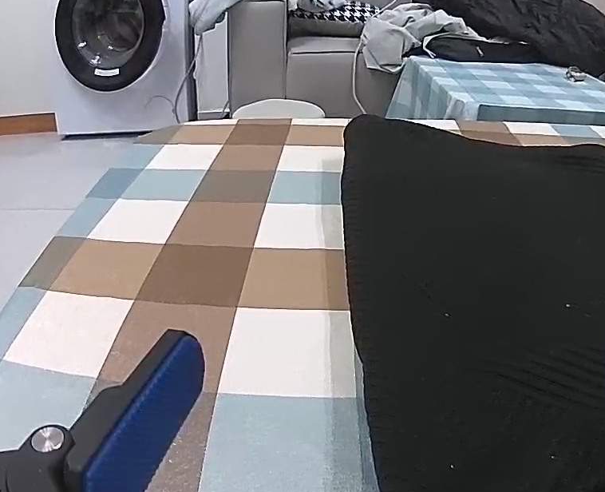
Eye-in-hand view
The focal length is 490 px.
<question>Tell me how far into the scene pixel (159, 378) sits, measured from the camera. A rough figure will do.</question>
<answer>approximately 10 cm</answer>
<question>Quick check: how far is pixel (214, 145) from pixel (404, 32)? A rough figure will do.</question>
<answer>approximately 139 cm</answer>
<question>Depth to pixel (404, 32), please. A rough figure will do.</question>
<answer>approximately 166 cm</answer>
